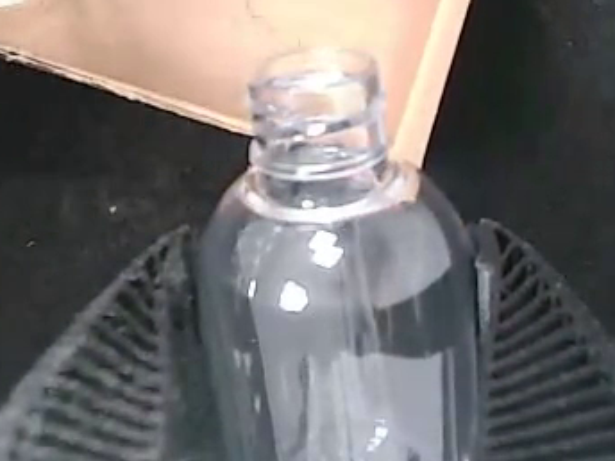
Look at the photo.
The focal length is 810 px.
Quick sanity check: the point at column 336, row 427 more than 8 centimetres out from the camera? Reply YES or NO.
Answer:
YES
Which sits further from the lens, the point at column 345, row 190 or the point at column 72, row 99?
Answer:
the point at column 72, row 99
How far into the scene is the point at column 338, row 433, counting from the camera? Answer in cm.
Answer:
roughly 12.0 centimetres
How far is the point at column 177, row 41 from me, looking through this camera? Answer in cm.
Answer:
roughly 21.3 centimetres
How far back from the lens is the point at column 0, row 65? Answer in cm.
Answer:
roughly 21.4 centimetres
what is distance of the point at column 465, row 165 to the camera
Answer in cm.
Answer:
roughly 21.6 centimetres
